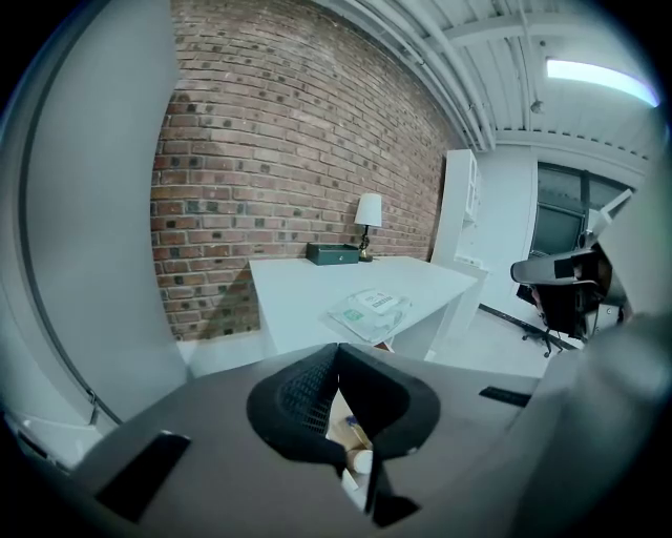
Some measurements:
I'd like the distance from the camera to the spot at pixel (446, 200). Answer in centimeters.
160.9 cm
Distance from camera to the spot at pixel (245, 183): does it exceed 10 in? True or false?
true
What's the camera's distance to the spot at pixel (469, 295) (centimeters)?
144.6 cm
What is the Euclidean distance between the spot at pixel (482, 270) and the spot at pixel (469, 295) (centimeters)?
30.9 cm
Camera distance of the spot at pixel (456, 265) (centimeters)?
158.3 cm
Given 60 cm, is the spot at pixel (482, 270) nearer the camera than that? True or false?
false
